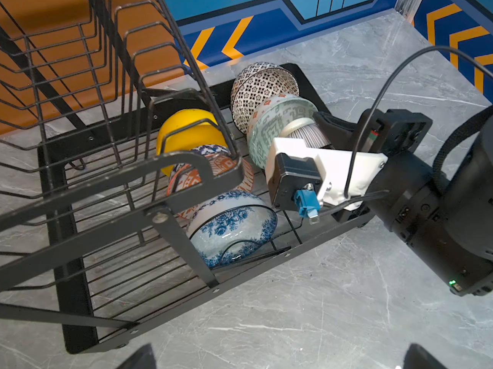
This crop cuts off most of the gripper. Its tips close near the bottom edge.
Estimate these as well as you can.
the yellow bowl at 202,135 depth estimate: 342 millimeters
lateral correction for the yellow bowl at 202,135: Left
